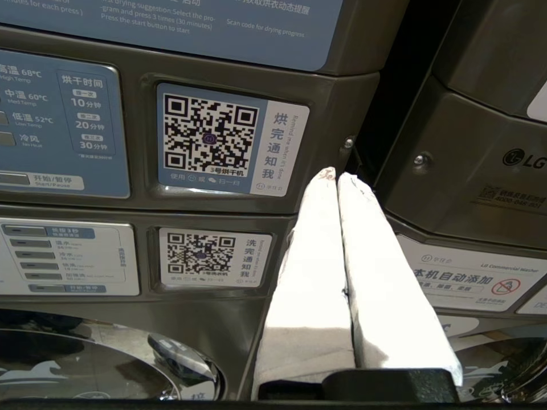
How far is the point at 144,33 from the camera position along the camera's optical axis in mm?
213

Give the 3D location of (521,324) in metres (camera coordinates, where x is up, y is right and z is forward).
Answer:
(-0.161, 0.334, 0.475)

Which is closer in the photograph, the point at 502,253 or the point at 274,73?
the point at 274,73

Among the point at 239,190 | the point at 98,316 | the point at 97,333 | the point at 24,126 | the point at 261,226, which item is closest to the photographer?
the point at 24,126

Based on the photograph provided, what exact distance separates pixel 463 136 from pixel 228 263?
0.240 meters

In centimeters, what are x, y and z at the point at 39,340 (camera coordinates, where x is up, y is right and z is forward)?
(-16.5, -28.2, 47.2)

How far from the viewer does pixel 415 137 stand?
0.309m

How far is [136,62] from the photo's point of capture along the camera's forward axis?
0.734ft

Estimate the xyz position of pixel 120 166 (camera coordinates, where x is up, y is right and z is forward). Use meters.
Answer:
(0.027, -0.108, 0.274)

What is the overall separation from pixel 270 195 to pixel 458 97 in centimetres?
16.3

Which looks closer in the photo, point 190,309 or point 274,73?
point 274,73

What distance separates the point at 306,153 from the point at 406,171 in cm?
10.3

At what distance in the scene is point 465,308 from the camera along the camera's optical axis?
1.460ft

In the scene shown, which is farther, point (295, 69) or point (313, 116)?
point (313, 116)

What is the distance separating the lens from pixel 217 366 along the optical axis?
54.5 cm

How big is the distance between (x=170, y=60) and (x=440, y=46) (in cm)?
19.2

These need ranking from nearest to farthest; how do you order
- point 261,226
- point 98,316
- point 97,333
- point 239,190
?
point 239,190 → point 261,226 → point 98,316 → point 97,333

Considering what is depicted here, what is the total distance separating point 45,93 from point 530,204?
0.381 m

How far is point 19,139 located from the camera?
25.0cm

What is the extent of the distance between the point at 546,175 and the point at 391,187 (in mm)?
129

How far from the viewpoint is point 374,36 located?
0.235 metres

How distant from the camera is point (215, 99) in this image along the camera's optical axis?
0.246m

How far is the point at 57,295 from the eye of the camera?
14.58 inches
